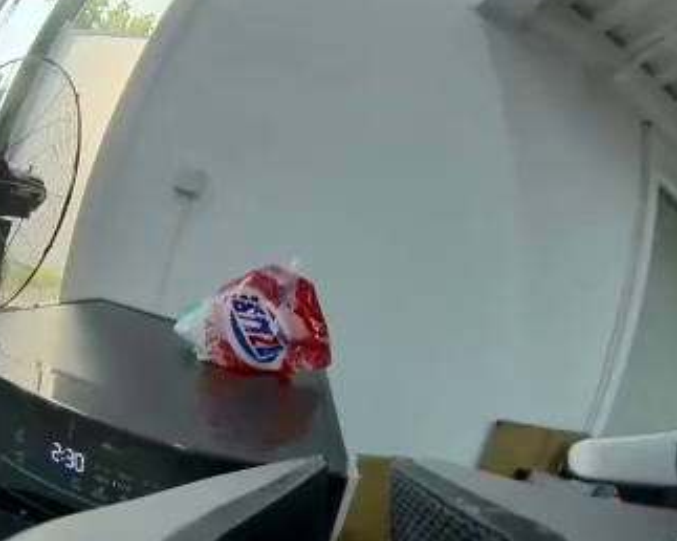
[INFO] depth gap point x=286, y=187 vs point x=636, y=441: 36.3 inches
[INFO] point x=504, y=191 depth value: 44.8 inches
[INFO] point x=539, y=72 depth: 46.6 inches
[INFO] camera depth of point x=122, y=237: 38.0 inches
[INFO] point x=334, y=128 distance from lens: 41.9 inches
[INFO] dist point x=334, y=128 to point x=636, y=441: 44.3 inches
